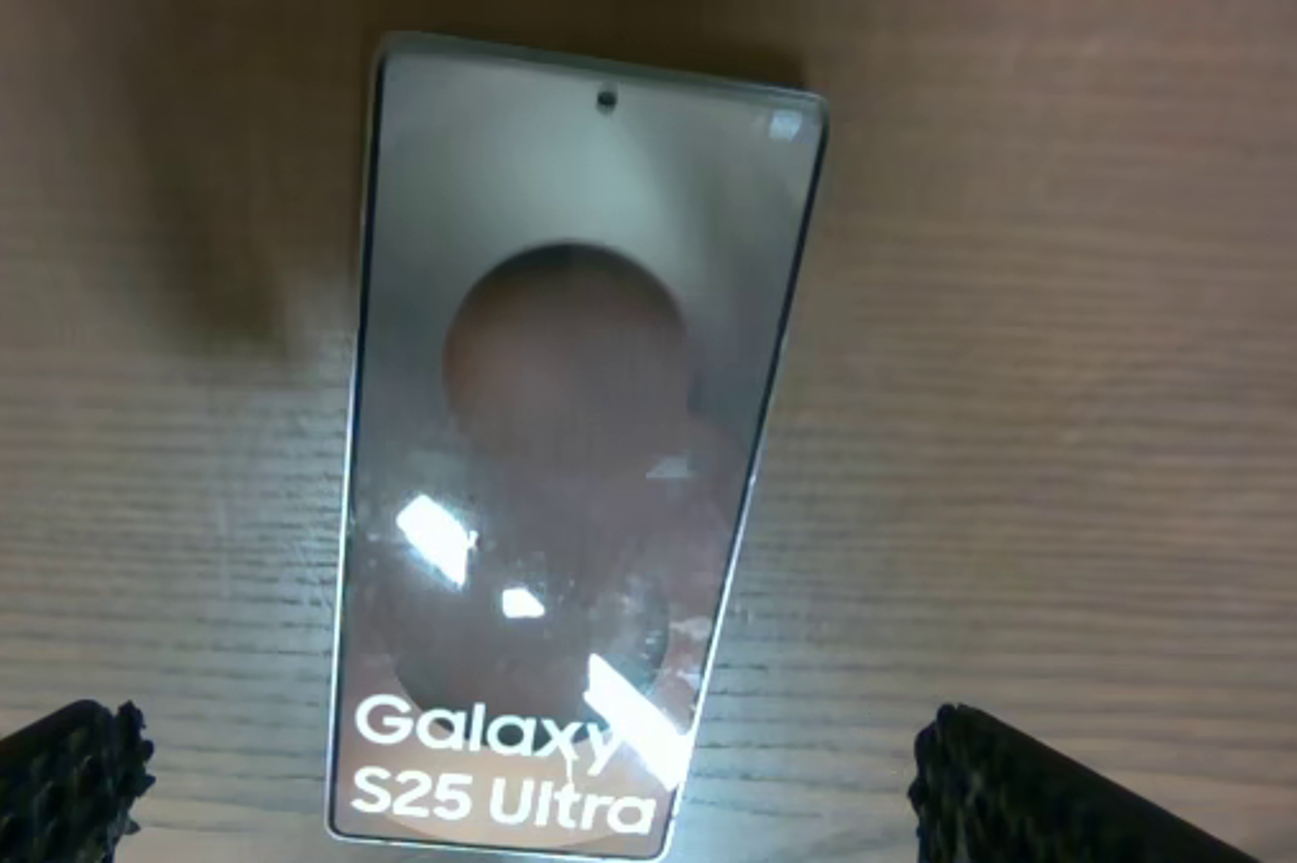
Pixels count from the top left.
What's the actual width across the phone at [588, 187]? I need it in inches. Roughly 3.0 in.
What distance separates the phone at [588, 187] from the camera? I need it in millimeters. Roughly 140 mm.
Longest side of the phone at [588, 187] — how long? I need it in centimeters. Estimated 16.0 cm.
